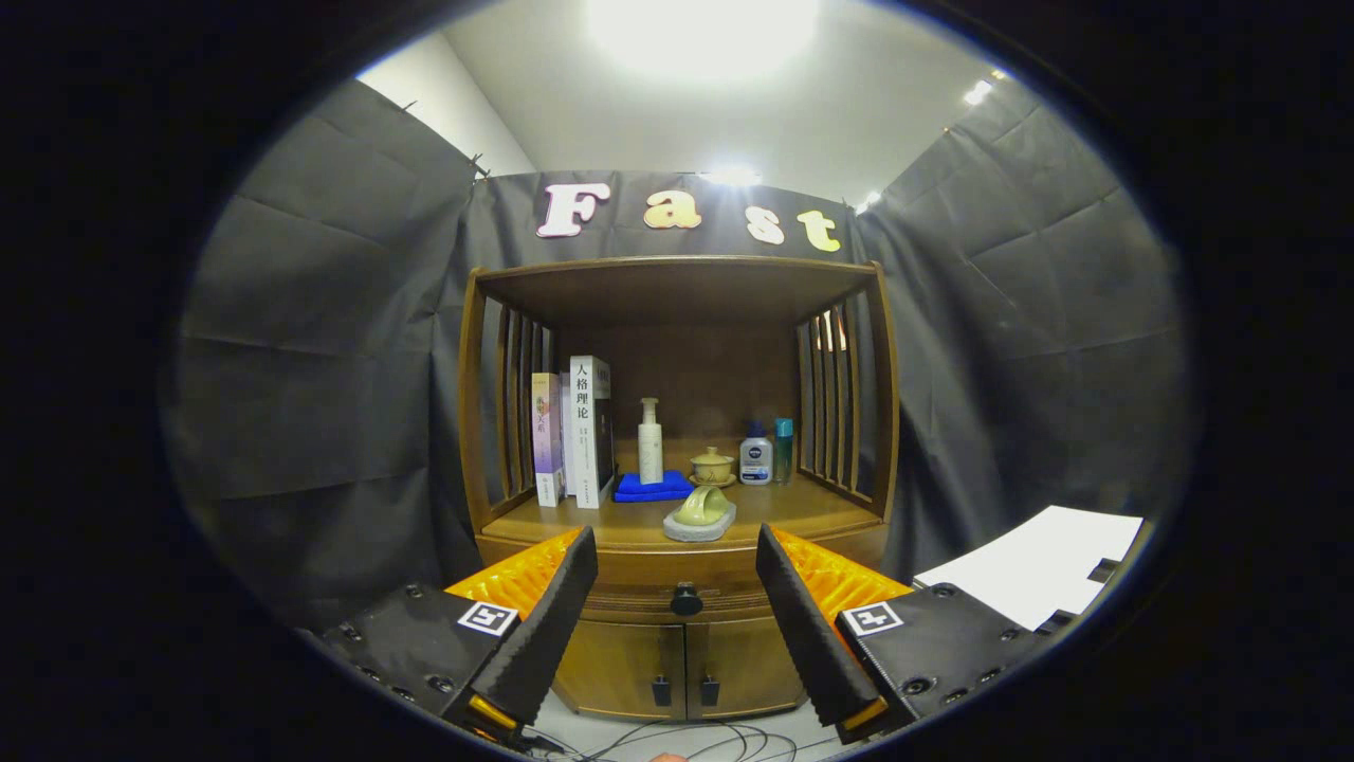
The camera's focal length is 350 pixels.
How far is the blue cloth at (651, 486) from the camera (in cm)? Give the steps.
Physical span ≈ 12.5 cm
Edges: (616, 489), (690, 483)
Span in pixels = √((690 - 616)² + (489 - 483)²) = 74 px
Distance from the camera = focal length · physical span / span in pixels = 350 · 12.5 / 74 = 59.1 cm
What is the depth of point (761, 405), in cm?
73.2
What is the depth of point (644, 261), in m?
0.392
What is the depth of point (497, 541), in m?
0.351
